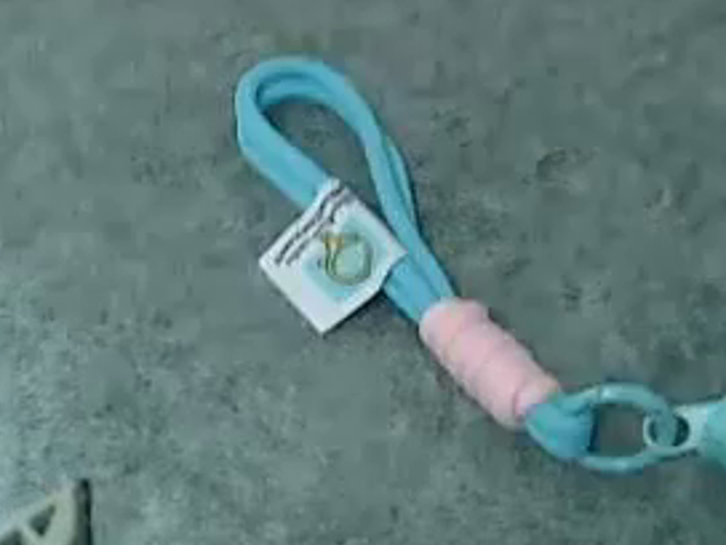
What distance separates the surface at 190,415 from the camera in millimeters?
Roughly 248mm from the viewpoint.
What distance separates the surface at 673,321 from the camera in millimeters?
Roughly 256mm from the viewpoint.
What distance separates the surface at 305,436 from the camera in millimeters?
Roughly 244mm from the viewpoint.
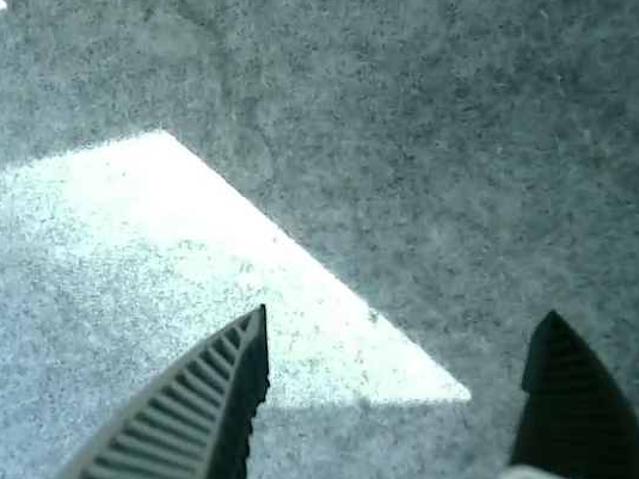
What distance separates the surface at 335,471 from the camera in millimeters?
Roughly 230mm from the viewpoint.
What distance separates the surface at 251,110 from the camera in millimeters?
Roughly 226mm from the viewpoint.
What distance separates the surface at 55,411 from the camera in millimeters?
Roughly 260mm from the viewpoint.
